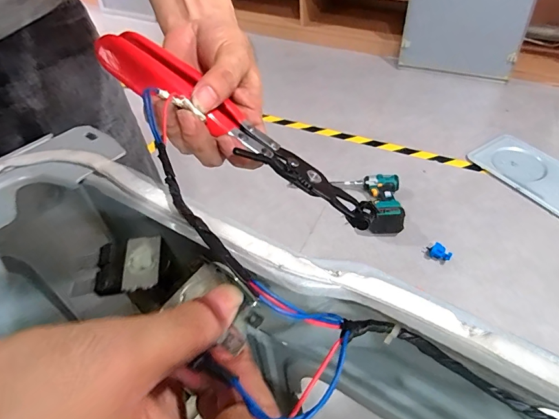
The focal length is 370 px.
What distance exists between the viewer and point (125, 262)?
0.18m

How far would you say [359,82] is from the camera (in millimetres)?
1939

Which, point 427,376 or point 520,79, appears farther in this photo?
point 520,79

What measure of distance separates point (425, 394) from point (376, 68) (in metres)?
2.01

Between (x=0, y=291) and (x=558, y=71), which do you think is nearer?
(x=0, y=291)

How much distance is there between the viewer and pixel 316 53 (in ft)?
6.69

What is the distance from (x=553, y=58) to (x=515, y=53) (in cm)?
26.9

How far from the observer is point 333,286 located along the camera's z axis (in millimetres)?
143

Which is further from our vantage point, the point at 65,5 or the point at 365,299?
the point at 65,5

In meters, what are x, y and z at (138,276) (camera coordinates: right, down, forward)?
(-0.061, 0.030, 0.176)

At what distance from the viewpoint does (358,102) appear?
1.86 m

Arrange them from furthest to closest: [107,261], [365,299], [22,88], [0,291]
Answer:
[22,88], [0,291], [107,261], [365,299]

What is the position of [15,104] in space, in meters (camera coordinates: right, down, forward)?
(-0.258, -0.104, 0.406)

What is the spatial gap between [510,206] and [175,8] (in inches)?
50.43

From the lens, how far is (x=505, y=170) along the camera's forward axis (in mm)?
1331

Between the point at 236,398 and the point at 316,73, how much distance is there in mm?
2079

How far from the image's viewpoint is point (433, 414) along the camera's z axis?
0.753 ft

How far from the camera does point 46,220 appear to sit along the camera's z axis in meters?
0.26

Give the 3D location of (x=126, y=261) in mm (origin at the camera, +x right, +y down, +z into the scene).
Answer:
(-67, 24, 179)

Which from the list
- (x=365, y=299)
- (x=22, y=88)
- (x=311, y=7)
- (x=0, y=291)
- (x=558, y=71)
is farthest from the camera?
(x=311, y=7)

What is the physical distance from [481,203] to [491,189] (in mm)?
69

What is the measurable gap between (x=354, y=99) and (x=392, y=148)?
0.52 m

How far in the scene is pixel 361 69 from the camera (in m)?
1.99
